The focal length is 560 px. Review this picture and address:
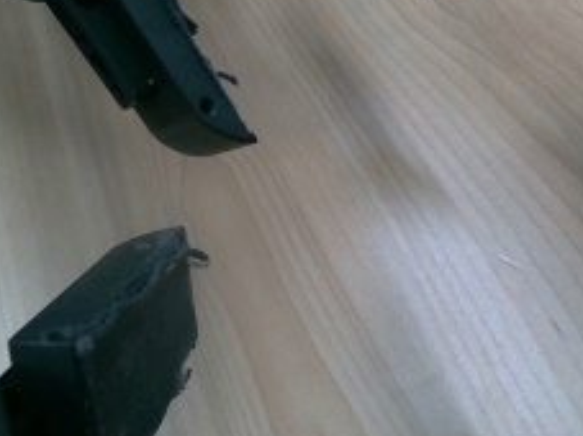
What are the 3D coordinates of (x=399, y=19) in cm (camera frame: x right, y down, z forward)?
(4.9, -9.0, 24.9)

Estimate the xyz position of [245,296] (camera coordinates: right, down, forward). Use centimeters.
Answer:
(-1.5, 2.6, 18.9)

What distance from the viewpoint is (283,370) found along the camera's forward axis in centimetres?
17.3

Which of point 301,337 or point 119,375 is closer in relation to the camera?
point 119,375

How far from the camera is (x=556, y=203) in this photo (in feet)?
0.618

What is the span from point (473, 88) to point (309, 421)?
0.474 ft

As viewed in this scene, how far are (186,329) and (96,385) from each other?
0.027 meters

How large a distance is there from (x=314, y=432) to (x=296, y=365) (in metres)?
0.021

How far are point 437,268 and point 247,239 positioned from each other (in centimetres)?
6.7

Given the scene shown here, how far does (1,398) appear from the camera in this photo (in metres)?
0.068

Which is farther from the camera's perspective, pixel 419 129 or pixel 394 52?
pixel 394 52

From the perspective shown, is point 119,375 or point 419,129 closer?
point 119,375

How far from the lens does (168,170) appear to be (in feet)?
0.728

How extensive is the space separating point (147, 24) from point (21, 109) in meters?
0.148

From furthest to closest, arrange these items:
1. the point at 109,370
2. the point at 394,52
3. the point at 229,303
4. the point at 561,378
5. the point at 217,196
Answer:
1. the point at 394,52
2. the point at 217,196
3. the point at 229,303
4. the point at 561,378
5. the point at 109,370

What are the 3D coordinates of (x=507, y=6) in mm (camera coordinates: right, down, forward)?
(98, -96, 244)

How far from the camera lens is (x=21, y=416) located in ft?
0.228

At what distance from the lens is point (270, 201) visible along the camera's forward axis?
0.207 meters

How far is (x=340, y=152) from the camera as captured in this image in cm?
21.4

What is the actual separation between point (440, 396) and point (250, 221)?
8.9 cm

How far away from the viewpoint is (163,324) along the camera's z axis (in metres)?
0.085

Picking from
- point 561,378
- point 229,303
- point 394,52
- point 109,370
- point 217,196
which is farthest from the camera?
point 394,52

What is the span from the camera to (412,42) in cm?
24.0
